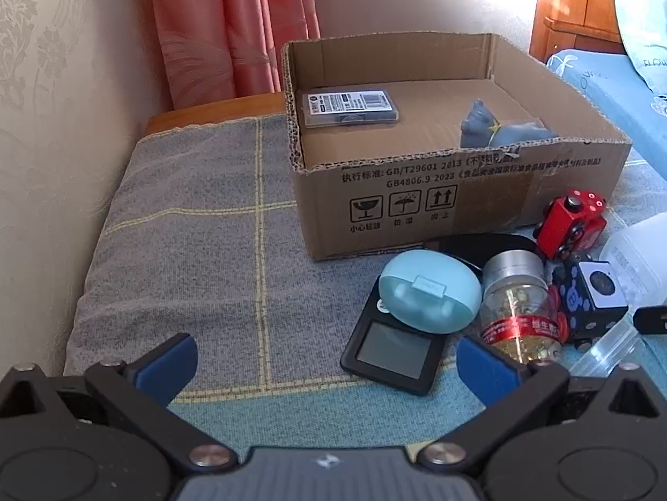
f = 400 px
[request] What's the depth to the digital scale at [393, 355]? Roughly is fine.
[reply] 21 centimeters.
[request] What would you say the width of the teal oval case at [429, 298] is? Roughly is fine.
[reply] 6 centimeters.
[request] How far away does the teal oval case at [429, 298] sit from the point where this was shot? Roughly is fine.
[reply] 21 centimeters.
